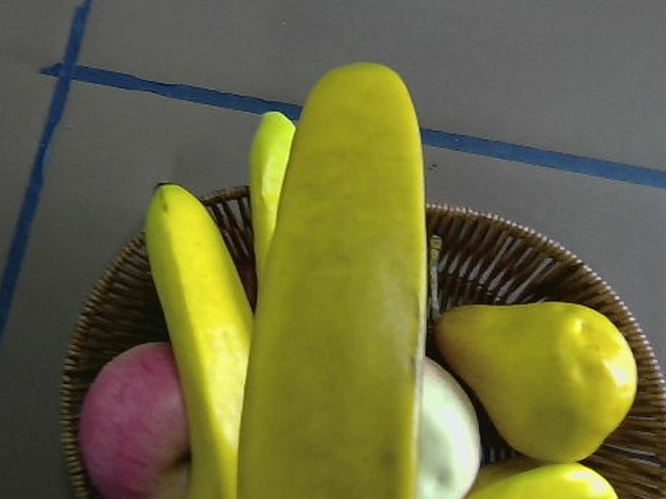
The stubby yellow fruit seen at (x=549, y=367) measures 2.9 inches across.
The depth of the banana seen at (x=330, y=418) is 4.3 inches.
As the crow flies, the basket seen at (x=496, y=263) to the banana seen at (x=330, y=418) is 11.4 inches.
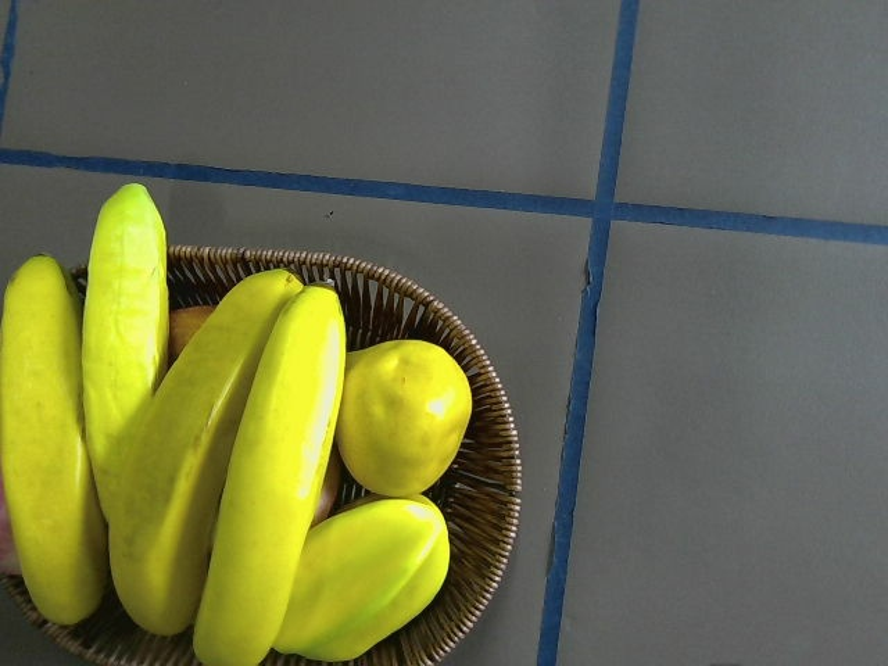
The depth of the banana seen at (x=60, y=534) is 11.3 inches.
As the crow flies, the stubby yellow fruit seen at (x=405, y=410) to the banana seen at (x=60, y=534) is 6.5 inches.
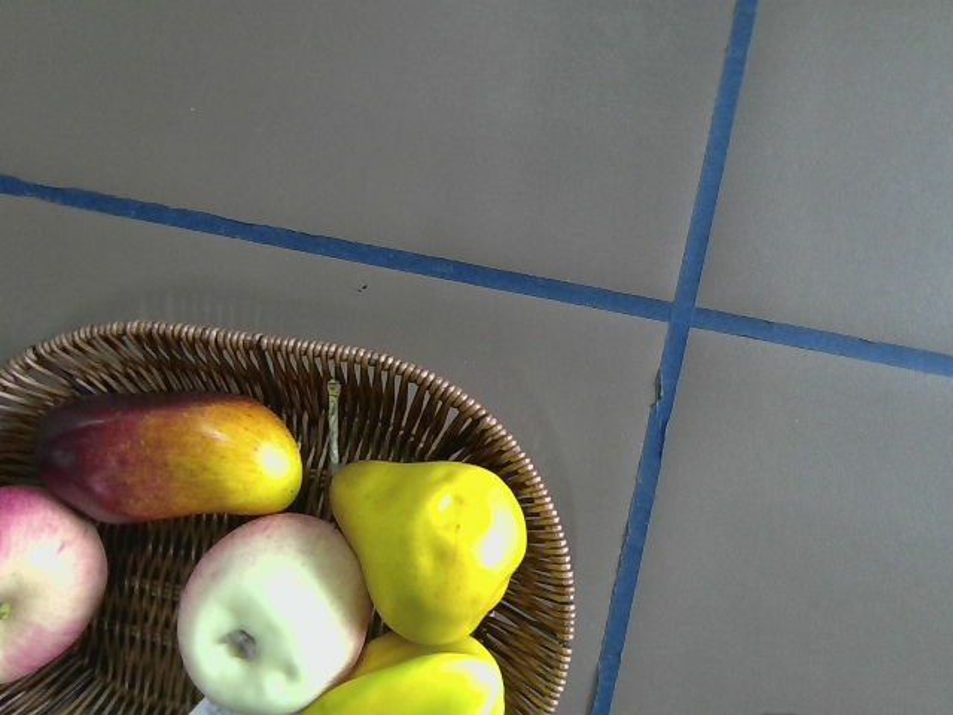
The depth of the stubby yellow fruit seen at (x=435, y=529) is 10.5 inches.
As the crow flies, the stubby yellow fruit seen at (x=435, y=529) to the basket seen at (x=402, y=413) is 3.1 inches.
